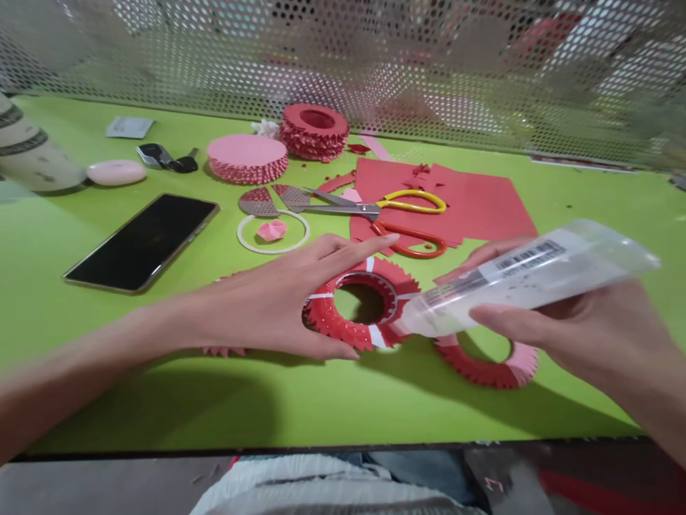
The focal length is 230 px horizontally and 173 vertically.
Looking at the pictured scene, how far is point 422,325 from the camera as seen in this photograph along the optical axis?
16.8 cm

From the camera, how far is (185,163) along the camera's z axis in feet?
1.094

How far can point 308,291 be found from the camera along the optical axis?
16.3cm

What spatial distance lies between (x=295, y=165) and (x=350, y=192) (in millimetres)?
124

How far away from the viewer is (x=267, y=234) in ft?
0.877

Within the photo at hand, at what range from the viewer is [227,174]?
31.4cm

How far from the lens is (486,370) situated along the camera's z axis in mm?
221

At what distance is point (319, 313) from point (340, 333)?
2.7cm

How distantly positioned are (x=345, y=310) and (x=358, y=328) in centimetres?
6.2

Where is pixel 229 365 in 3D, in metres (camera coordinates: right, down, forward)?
(-0.098, 0.123, 0.192)

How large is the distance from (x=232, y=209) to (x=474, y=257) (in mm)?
292

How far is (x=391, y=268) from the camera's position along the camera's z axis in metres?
0.220

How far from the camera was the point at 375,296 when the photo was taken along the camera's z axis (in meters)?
0.253

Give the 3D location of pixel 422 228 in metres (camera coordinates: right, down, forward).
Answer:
(0.113, -0.055, 0.322)

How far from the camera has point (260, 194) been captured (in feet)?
1.164

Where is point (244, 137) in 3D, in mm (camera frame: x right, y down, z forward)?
(-146, -237, 333)
